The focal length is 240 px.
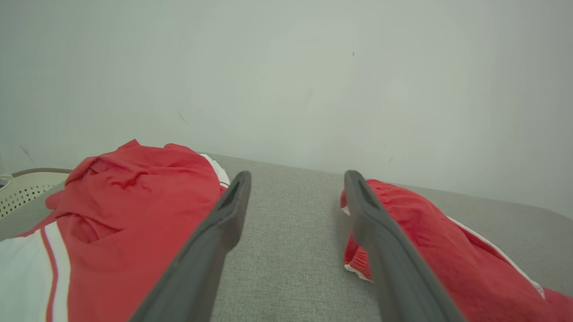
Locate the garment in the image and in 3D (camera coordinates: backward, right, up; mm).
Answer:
[419, 238], at (-226, 128, -75)

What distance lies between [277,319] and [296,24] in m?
0.545

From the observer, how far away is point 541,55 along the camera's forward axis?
0.534m

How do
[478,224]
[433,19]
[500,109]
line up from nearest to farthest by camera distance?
[478,224] < [433,19] < [500,109]

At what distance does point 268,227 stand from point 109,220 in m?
0.160

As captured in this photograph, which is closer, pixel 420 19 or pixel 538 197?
pixel 420 19

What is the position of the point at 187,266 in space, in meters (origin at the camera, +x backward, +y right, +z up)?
(-0.065, -0.027, -0.028)

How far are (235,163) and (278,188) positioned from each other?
121 mm

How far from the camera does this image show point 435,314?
51 mm

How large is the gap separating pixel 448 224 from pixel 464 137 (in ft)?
1.664

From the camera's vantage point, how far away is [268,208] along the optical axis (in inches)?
12.52

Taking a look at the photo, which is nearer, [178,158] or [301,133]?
[178,158]

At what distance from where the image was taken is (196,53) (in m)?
0.547

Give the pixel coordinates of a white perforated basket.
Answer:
(14, 195)

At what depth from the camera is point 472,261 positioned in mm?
214

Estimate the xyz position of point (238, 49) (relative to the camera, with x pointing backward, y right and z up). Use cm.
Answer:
(-54.3, -11.3, 25.8)

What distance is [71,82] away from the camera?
57.5cm

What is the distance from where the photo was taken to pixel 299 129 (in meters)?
0.611

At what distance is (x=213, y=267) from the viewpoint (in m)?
0.071
